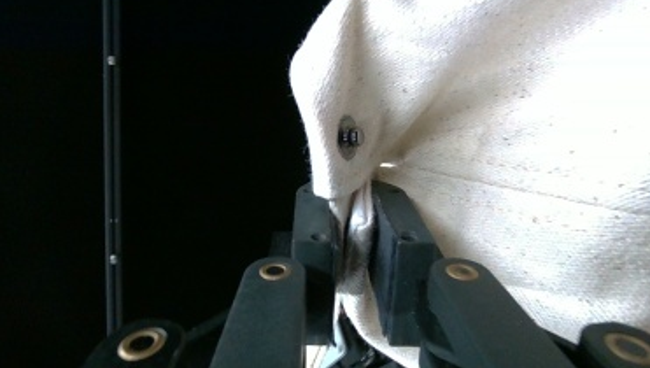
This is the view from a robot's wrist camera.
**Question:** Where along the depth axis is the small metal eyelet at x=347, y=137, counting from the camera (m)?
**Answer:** about 0.088 m

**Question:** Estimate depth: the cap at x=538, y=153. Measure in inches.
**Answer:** about 3.5 in

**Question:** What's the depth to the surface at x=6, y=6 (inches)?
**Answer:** about 32.8 in

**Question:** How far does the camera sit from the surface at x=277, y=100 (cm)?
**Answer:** about 118.8 cm

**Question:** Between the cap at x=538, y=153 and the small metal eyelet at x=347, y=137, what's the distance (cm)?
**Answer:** about 4.4 cm

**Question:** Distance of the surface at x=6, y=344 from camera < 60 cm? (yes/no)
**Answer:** no

